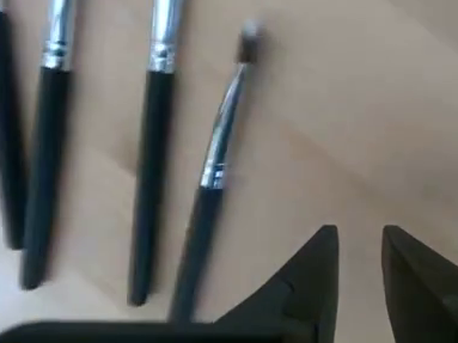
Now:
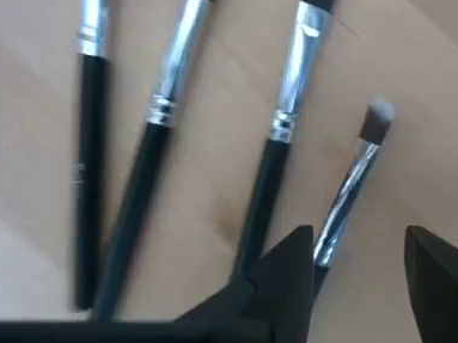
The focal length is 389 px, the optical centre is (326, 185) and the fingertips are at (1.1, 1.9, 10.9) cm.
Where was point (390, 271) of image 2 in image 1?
[291, 195]
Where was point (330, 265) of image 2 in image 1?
[222, 188]
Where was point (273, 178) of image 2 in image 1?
[162, 108]
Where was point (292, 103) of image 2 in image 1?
[167, 33]
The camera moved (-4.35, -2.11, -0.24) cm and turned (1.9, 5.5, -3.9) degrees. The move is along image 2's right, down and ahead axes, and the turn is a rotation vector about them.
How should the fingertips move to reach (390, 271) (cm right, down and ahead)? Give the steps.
Match in image 1: (291, 195)
Lens distortion: small
Without the rotation = (291, 195) rotated by (-1.9, -5.5, 3.9) degrees = (252, 204)
Parallax in x = 252 - 390 = -138 px
Pixels from centre = 252 - 326 = -74 px
Depth = (focal length · move right - pixels from centre · move ahead) / parallax = (389 · (-4.35) - (-74) · (-0.24)) / (-138) = (-1692.15 - 17.76) / (-138) = -1709.91 / (-138) = 12.4 cm
Right of the camera = (x - centre x) · depth / focal length = (390 - 326) · 12.4 / 389 = 2.0 cm
Down from the camera = (y - centre y) · depth / focal length = (271 - 185) · 12.4 / 389 = 2.7 cm
Offset = (right, down, depth) - fingertips = (2.0, 2.7, 12.4) - (1.1, 1.9, 10.9) = (0.9, 0.8, 1.5) cm
If I closed now, would that point be between the fingertips? maybe
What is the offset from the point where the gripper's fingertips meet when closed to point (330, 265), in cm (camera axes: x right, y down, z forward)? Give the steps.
Match in image 1: (222, 188)
Lens distortion: small
Without the rotation = (222, 188) rotated by (-1.9, -5.5, 3.9) degrees = (180, 193)
Parallax in x = 180 - 330 = -150 px
Pixels from centre = 180 - 326 = -146 px
Depth = (focal length · move right - pixels from centre · move ahead) / parallax = (389 · (-4.35) - (-146) · (-0.24)) / (-150) = (-1692.15 - 35.04) / (-150) = -1727.19 / (-150) = 11.5 cm
Right of the camera = (x - centre x) · depth / focal length = (330 - 326) · 11.5 / 389 = 0.1 cm
Down from the camera = (y - centre y) · depth / focal length = (265 - 185) · 11.5 / 389 = 2.4 cm
Offset = (right, down, depth) - fingertips = (0.1, 2.4, 11.5) - (1.1, 1.9, 10.9) = (-1.0, 0.5, 0.6) cm
If I closed now, would that point be between the fingertips? yes
